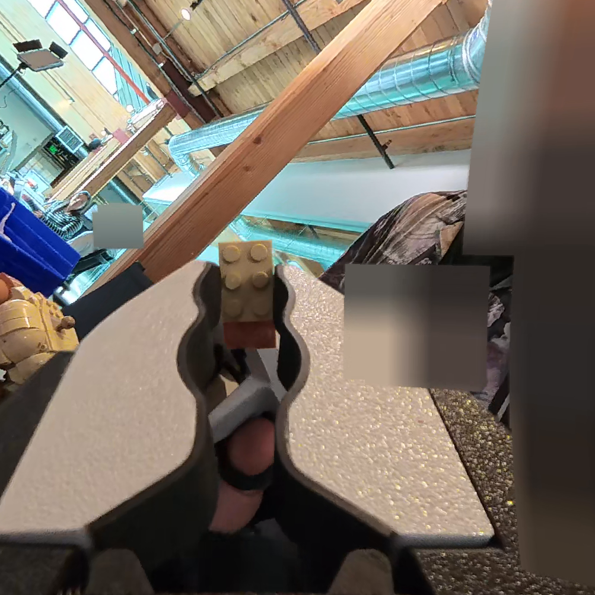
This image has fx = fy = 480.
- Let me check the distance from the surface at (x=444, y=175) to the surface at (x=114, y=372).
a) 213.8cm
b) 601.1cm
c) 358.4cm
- c
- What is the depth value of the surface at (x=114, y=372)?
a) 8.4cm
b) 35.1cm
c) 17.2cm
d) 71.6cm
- a
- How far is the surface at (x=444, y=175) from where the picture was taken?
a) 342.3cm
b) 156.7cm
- a
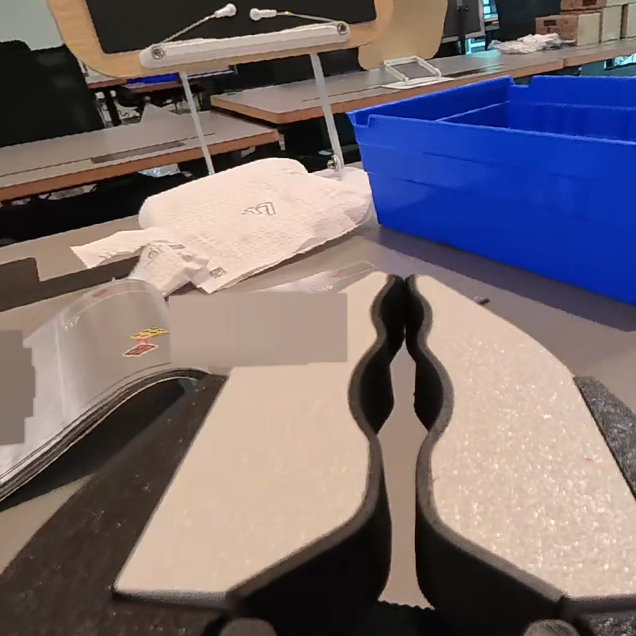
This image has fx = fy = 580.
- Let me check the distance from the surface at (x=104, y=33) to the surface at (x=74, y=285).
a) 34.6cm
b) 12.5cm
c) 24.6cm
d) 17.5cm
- c
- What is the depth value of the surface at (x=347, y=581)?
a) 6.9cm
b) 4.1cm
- a
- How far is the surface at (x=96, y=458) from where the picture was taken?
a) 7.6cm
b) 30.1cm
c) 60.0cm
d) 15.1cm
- b
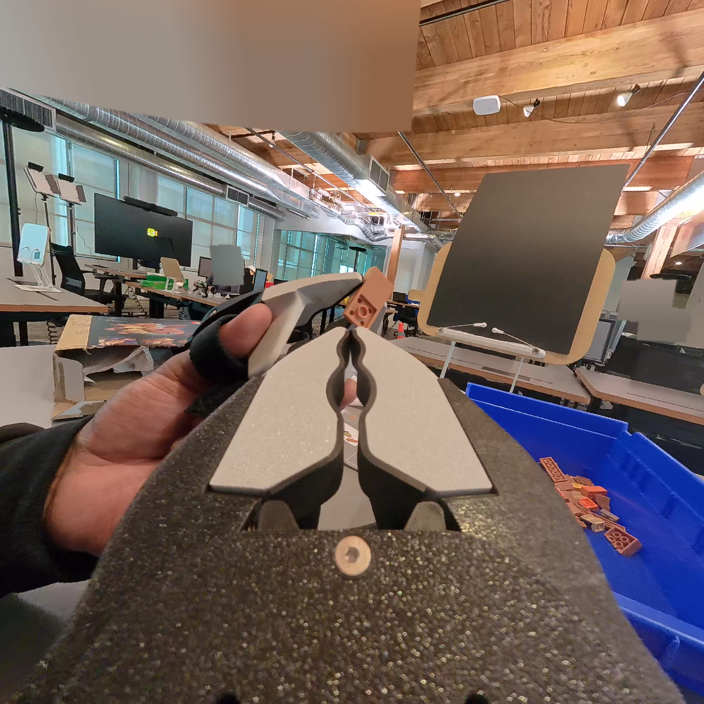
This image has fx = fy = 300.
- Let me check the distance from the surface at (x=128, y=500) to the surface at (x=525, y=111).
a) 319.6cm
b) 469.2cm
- b
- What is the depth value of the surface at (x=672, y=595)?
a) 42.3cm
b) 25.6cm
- b
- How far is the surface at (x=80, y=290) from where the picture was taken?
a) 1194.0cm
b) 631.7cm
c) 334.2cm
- c
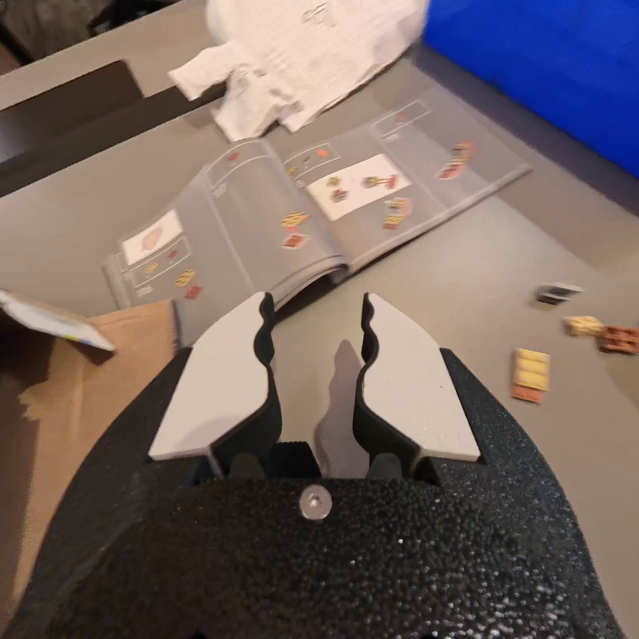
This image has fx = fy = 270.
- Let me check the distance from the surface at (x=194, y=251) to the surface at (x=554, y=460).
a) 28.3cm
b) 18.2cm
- a
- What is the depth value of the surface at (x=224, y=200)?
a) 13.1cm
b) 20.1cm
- b
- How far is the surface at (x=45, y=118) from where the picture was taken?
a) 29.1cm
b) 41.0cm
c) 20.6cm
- a
